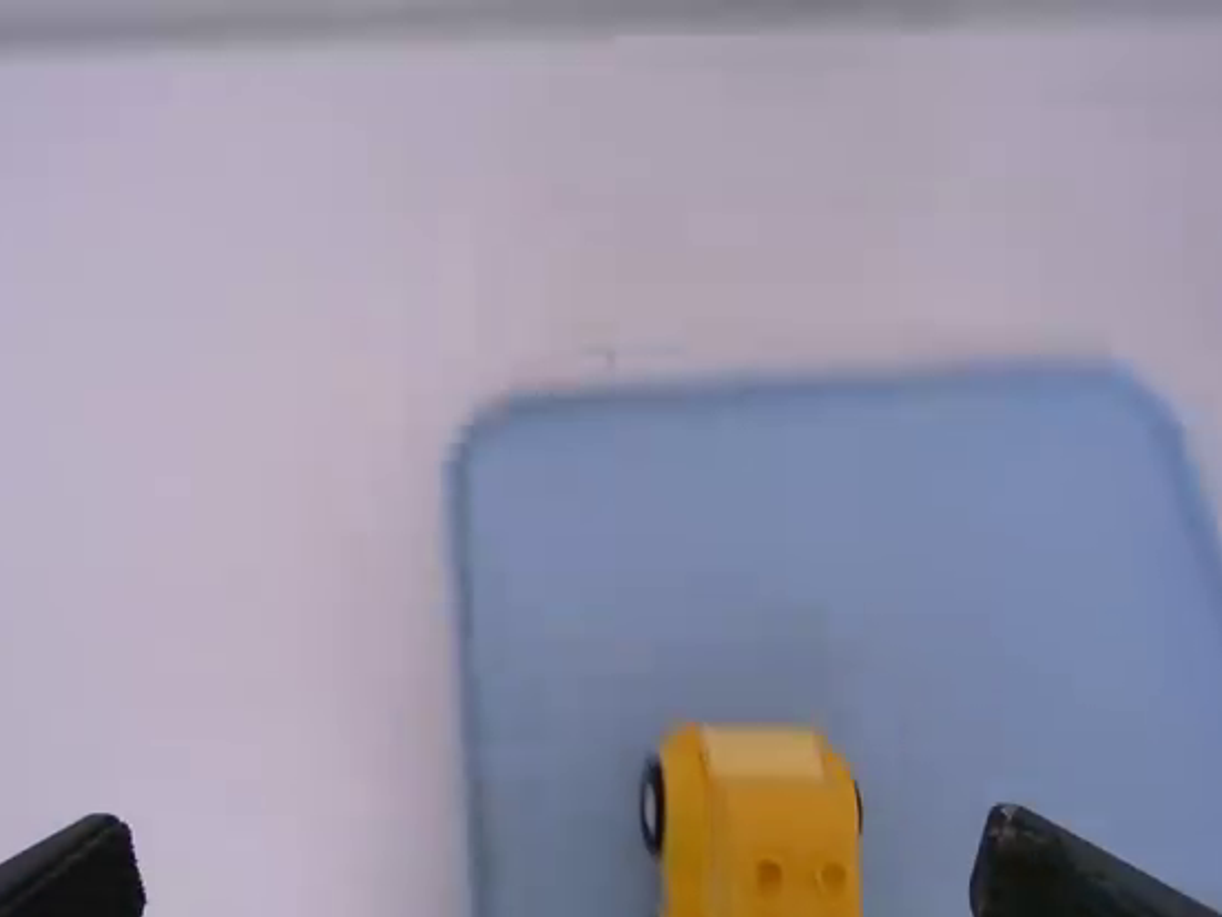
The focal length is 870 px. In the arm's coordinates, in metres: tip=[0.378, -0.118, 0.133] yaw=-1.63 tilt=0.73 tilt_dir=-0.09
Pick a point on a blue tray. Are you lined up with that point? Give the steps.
Blue tray: at (589, 601)
Going straight down, the gripper lands at: (544, 817)
Error right in the image ~ 0.015 m
Error up in the image ~ 0.066 m
Image right, in the arm's axes = (cos(yaw), sin(yaw)) = (cos(-1.63), sin(-1.63)) = (-0.059, -0.998)
Image up, in the arm's axes = (-sin(yaw), cos(yaw)) = (0.998, -0.059)
Move = error right * image right + error up * image up = 0.015 * (-0.059, -0.998) + 0.066 * (0.998, -0.059) = (0.065, -0.019) m
New position = tip + move = (0.378, -0.118) + (0.065, -0.019) = (0.443, -0.137) m
Length of the move = sqrt(0.065**2 + (-0.019)**2) = 0.068 m
Lined up (within 0.02 m)? 0.068 >= 0.02, so no
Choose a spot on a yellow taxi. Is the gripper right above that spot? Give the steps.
Yellow taxi: at (749, 898)
Going straight down, the gripper lands at: (544, 817)
Error right in the image ~ 0.046 m
Error up in the image ~ -0.016 m
Image right, in the arm's axes = (cos(yaw), sin(yaw)) = (cos(-1.63), sin(-1.63)) = (-0.059, -0.998)
Image up, in the arm's axes = (-sin(yaw), cos(yaw)) = (0.998, -0.059)
Move = error right * image right + error up * image up = 0.046 * (-0.059, -0.998) + (-0.016) * (0.998, -0.059) = (-0.019, -0.045) m
New position = tip + move = (0.378, -0.118) + (-0.019, -0.045) = (0.359, -0.163) m
Length of the move = sqrt((-0.019)**2 + (-0.045)**2) = 0.049 m
Lined up (within 0.02 m)? 0.049 >= 0.02, so no
